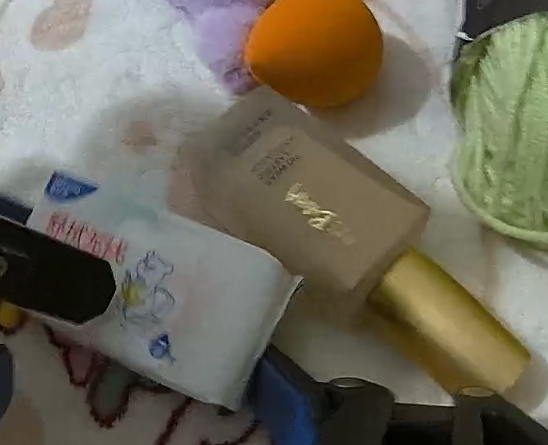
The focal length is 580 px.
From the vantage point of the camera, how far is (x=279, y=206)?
15.3cm

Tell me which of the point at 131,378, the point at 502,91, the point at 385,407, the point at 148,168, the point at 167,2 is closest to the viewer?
the point at 385,407

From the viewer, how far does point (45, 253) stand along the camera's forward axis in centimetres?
12.1

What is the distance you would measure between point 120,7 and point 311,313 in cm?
14.5

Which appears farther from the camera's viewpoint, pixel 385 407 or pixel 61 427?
pixel 61 427

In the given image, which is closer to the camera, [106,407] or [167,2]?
[106,407]

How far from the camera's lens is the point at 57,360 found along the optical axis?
0.526 ft

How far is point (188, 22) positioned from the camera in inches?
8.37

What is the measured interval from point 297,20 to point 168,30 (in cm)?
6.5

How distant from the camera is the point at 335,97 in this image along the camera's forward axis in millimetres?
177

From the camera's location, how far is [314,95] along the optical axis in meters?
0.174

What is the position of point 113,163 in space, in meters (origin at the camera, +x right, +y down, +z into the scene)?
(-0.053, -0.020, 0.188)

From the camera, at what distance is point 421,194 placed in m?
0.177

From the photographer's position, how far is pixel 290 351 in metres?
0.159

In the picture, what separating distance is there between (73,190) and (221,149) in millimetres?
43

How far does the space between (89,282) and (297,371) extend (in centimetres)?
5.3

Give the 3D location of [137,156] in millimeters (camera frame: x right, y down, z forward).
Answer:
(-45, -22, 189)
